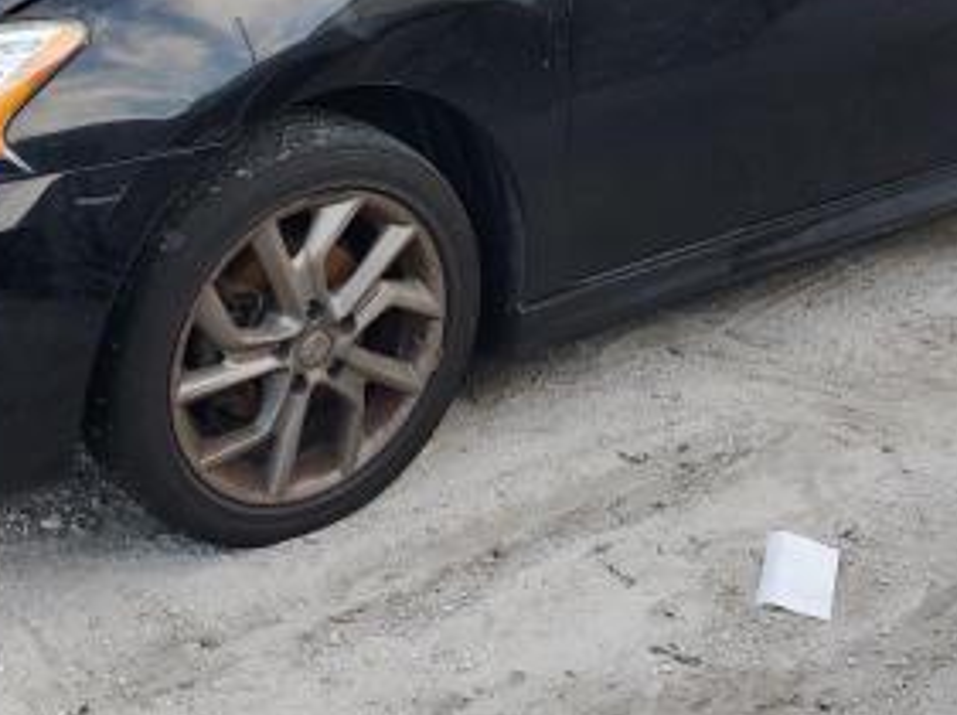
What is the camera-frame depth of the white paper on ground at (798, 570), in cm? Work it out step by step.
Edge pixels: (808, 536), (791, 614)
True size across the view ≈ 13.1 cm
Size in pixels = √((808 − 791)² + (614 − 536)²) = 80 px
Focal length ≈ 1940 px
Distance = focal length × true size / size in pixels = 1940 × 13.1 / 80 = 317.7 cm
